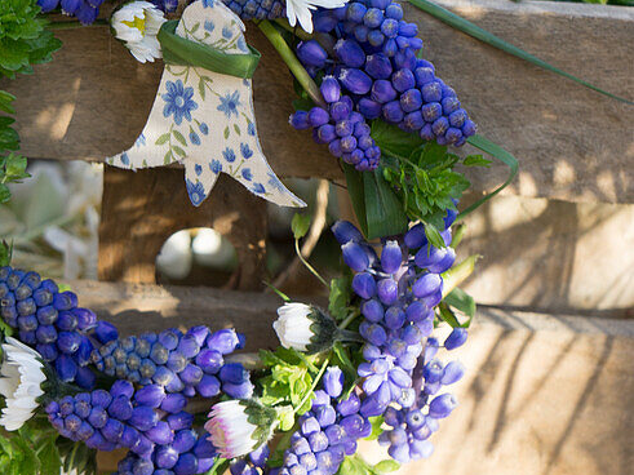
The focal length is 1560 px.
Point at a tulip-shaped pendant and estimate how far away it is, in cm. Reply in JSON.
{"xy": [207, 109], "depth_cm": 42.9}
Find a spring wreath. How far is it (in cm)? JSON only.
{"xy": [199, 123], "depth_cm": 43.1}
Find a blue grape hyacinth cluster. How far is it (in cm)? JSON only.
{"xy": [112, 350], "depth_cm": 44.0}
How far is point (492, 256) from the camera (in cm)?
51.5
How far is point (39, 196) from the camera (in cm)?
58.7
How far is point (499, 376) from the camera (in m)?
0.488
